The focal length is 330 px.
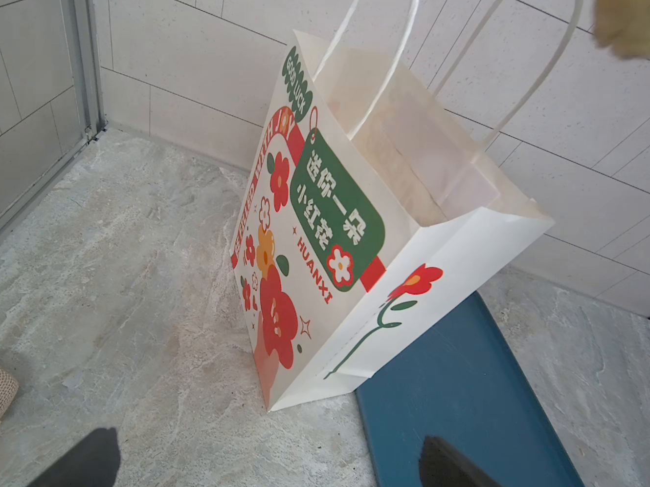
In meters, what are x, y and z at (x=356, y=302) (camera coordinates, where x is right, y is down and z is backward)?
(0.017, 0.034, -0.204)

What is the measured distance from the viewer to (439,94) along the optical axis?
535mm

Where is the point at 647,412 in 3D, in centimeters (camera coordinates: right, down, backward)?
(49.8, 25.2, -60.5)

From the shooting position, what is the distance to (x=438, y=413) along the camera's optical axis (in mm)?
440

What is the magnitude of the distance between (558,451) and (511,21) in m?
0.529

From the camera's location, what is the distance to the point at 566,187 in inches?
25.04

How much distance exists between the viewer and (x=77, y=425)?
9.79 inches

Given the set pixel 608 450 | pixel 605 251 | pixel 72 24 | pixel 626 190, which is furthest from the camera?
pixel 605 251

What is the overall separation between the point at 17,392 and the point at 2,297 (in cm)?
9.7

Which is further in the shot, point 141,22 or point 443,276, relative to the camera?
point 141,22

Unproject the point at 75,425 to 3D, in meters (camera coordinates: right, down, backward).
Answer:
(-0.217, 0.148, -0.248)

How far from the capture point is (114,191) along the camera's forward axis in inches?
16.57

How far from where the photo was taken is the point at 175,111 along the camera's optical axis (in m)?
0.529

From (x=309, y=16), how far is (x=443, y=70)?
197 mm

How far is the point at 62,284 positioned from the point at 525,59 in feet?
2.117

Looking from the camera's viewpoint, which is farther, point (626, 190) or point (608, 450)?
point (626, 190)

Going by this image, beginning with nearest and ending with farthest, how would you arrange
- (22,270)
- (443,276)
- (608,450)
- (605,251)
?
(443,276) < (22,270) < (608,450) < (605,251)

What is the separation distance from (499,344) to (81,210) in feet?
2.114

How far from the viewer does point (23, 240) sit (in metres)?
0.327

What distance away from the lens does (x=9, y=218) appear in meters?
0.378

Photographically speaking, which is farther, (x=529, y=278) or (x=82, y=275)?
(x=529, y=278)

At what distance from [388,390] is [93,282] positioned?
1.233 ft

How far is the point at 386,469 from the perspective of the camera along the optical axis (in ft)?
1.219
